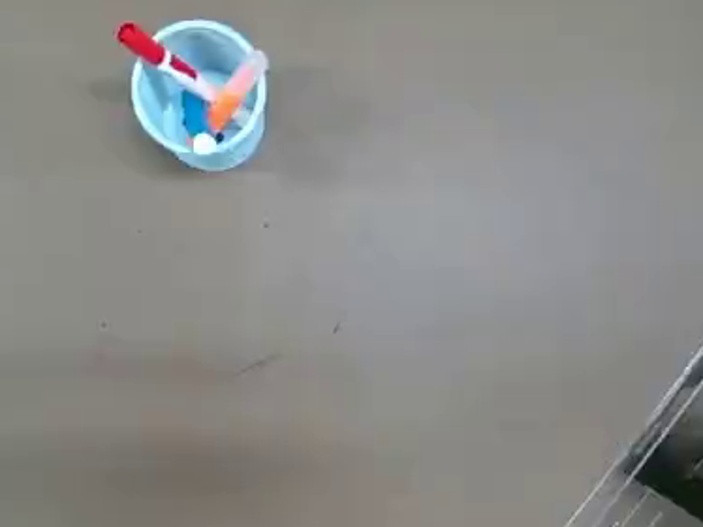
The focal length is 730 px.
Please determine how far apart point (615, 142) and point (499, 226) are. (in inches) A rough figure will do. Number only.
5
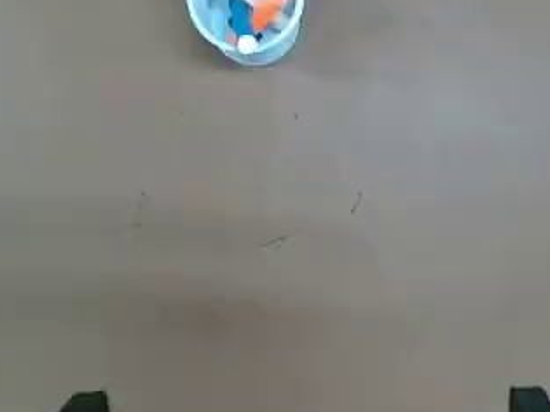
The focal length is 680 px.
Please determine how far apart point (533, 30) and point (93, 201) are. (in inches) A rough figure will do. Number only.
17
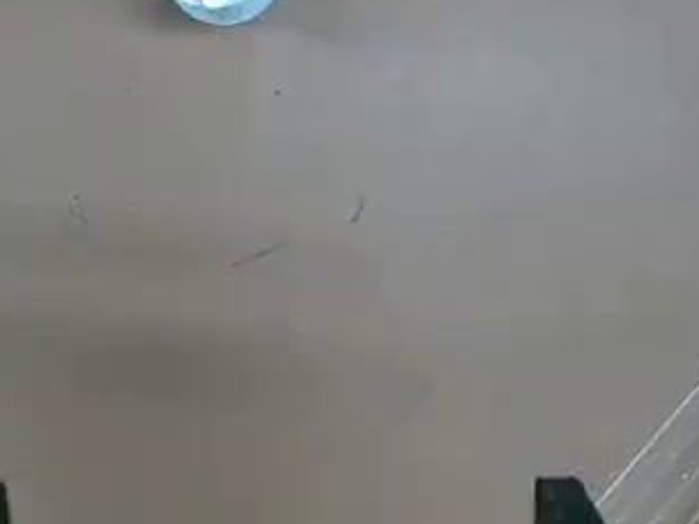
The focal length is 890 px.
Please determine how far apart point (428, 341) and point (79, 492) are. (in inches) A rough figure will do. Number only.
10
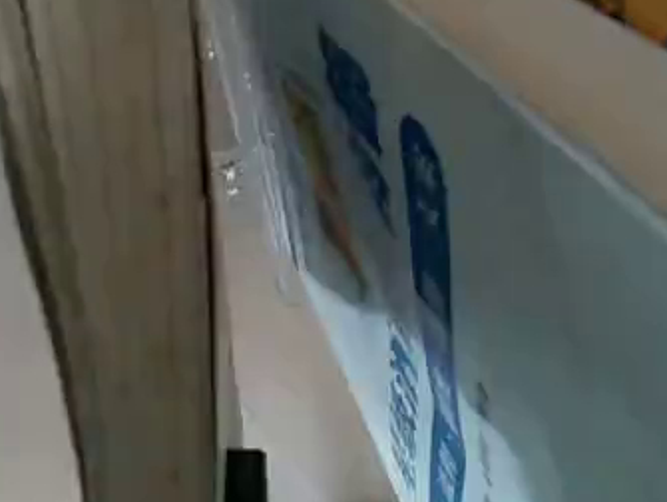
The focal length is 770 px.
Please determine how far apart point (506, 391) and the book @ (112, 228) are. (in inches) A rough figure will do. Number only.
3
